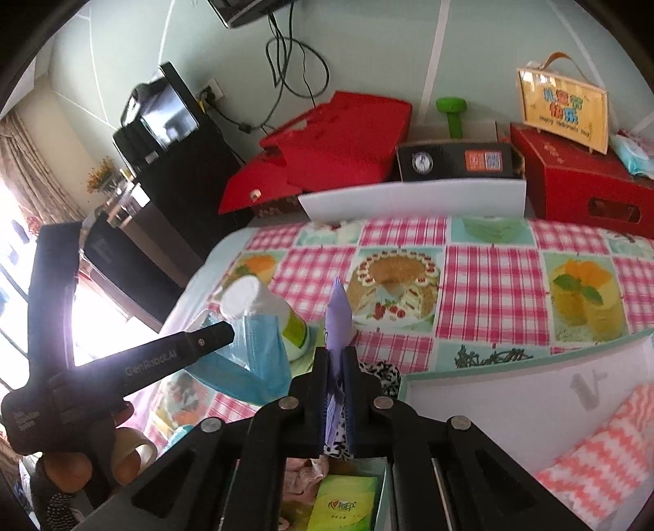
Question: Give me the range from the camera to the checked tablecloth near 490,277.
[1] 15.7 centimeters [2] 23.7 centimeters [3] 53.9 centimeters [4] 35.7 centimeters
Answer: 2

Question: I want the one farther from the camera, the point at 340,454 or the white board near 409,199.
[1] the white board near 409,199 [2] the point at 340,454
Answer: 1

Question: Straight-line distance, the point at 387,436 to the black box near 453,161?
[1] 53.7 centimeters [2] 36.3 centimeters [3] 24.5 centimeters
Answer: 2

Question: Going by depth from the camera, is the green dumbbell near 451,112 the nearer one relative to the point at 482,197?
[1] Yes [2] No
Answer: 2

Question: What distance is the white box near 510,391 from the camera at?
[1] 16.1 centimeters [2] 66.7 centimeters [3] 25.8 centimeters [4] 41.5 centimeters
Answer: 1

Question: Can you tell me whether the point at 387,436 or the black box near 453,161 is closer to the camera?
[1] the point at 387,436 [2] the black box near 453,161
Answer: 1

